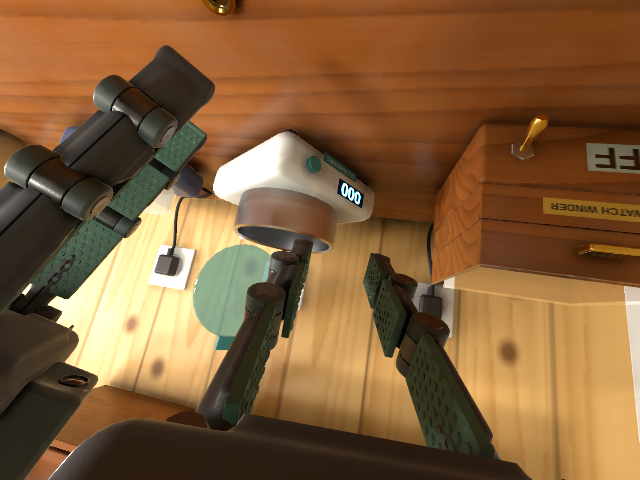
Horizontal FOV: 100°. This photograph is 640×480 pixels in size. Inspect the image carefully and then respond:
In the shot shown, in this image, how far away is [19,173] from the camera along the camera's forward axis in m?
0.090

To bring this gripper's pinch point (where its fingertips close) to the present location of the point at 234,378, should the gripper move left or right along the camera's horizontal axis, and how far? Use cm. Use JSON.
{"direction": "left", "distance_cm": 3.4}

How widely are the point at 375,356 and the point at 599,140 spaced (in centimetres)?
39.1

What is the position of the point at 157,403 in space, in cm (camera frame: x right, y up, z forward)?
(-28.7, -28.9, 47.2)

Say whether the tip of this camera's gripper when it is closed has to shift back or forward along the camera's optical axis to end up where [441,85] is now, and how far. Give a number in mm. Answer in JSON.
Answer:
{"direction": "forward", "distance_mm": 36}

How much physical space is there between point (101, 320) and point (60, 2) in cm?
55.7

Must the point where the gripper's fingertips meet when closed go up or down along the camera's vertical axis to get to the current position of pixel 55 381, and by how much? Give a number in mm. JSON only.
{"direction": "down", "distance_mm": 41}

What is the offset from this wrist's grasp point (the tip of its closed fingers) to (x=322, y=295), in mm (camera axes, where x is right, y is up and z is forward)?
(-8, -80, 328)

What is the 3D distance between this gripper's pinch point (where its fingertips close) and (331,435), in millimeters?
122

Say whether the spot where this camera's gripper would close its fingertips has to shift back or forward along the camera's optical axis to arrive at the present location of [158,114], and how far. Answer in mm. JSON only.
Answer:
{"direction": "back", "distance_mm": 59}

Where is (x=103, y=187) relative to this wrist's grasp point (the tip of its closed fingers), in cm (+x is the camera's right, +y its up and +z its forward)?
(-9.4, 4.2, -6.8)

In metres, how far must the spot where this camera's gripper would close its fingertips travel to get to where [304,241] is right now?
0.032

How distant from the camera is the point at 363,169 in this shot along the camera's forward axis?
1.126 ft

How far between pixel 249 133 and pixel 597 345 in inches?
23.47

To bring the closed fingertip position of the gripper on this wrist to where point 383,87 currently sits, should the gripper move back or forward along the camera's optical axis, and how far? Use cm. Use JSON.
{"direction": "forward", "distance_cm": 4.6}

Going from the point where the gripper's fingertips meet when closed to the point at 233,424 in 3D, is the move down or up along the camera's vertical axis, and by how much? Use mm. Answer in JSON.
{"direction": "down", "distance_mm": 22}

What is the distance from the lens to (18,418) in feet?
0.343

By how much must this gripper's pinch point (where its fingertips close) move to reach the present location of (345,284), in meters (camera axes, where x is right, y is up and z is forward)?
(0.035, -0.060, 0.327)

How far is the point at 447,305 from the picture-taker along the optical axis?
45.2 centimetres

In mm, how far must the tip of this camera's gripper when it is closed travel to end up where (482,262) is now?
114
